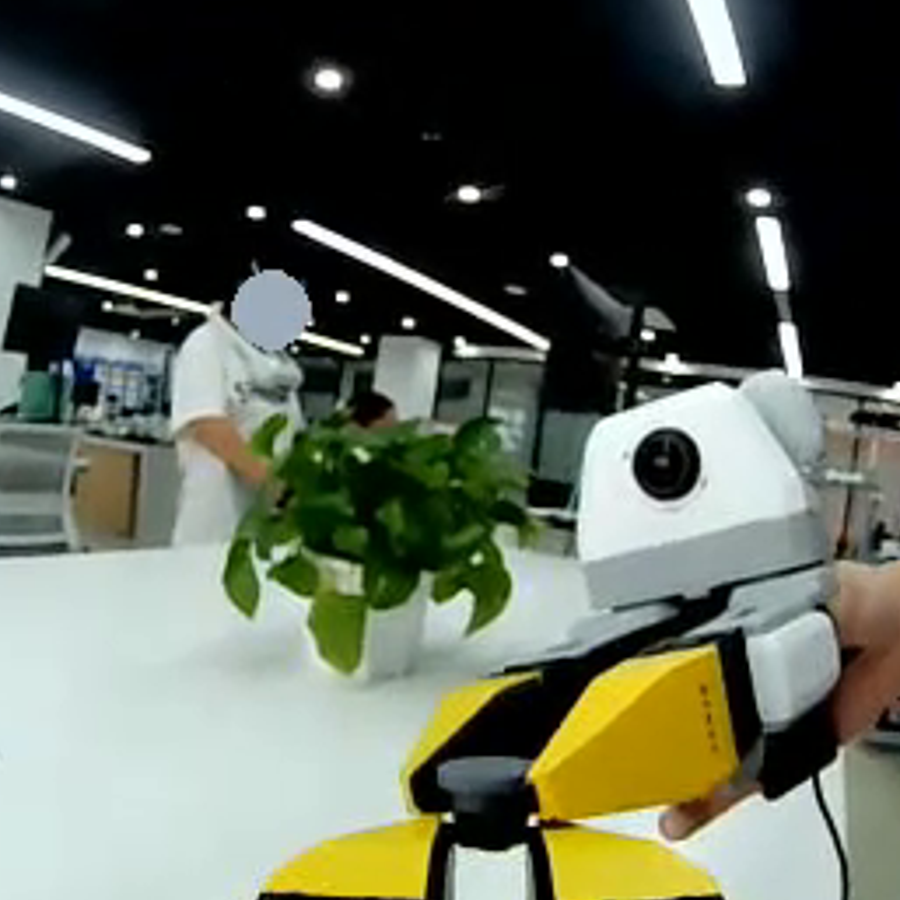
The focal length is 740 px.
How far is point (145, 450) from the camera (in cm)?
452.2
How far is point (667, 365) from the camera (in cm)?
548.6
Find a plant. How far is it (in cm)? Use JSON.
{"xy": [404, 506], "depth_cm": 74.3}
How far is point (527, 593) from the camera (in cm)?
140.2
